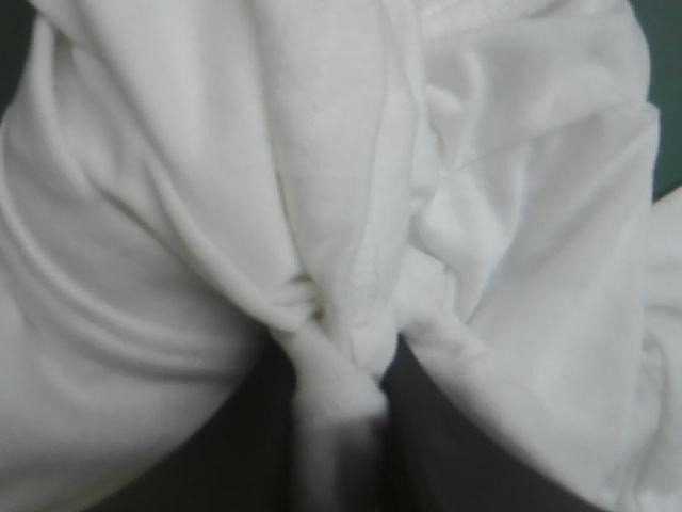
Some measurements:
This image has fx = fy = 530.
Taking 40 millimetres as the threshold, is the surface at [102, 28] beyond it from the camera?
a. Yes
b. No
a.
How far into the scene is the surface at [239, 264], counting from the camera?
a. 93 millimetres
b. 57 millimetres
a.
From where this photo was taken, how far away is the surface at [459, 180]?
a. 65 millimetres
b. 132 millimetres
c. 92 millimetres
b.
